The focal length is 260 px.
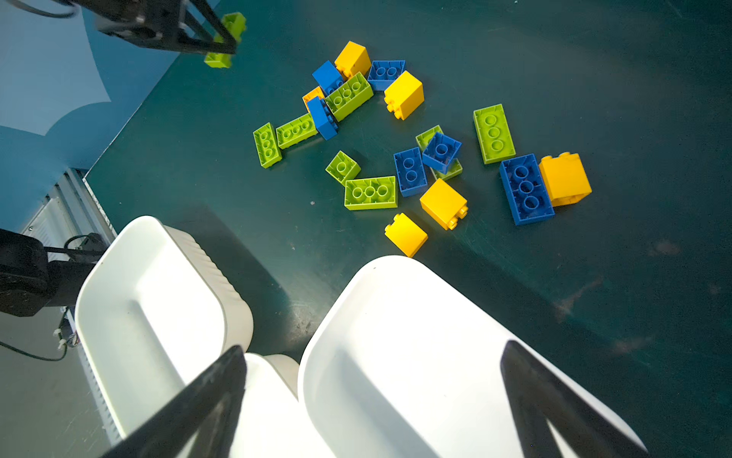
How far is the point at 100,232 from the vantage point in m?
0.475

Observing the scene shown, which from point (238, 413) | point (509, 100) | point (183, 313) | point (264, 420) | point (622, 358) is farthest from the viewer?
point (183, 313)

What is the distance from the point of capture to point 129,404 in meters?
0.292

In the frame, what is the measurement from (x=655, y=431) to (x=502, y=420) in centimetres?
11.3

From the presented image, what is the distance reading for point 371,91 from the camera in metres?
0.364

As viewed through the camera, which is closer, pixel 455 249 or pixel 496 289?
pixel 496 289

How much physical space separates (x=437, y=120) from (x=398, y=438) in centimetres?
33.6

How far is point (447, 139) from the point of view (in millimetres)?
288

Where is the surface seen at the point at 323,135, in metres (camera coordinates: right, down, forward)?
(-0.065, -0.104, 0.368)

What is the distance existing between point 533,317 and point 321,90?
0.382 metres

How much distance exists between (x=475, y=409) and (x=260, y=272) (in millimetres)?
289

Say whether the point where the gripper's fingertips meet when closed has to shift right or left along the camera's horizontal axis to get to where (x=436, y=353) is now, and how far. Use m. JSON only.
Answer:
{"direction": "right", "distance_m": 0.071}

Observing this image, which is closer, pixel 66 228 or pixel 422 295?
pixel 422 295

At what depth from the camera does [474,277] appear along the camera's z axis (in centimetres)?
27.4

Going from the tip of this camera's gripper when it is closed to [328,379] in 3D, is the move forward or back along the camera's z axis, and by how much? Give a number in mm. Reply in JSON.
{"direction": "forward", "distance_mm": 163}

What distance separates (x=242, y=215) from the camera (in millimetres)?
389

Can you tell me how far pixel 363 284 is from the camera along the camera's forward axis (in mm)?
249

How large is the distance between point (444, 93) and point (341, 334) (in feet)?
1.008

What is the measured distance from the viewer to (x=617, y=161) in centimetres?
26.4

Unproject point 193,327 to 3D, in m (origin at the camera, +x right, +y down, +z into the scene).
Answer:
(-0.242, 0.149, 0.355)

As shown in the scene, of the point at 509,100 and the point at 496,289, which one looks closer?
the point at 496,289

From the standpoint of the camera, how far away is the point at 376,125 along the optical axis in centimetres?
36.3

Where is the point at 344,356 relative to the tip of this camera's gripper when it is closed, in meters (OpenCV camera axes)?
(-0.025, 0.096, 0.185)

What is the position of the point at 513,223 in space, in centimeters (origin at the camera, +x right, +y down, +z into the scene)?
(15.6, 1.1, 27.7)

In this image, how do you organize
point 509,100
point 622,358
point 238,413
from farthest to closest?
point 509,100 > point 622,358 > point 238,413

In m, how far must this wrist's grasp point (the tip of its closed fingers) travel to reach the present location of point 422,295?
0.197

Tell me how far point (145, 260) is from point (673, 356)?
24.51 inches
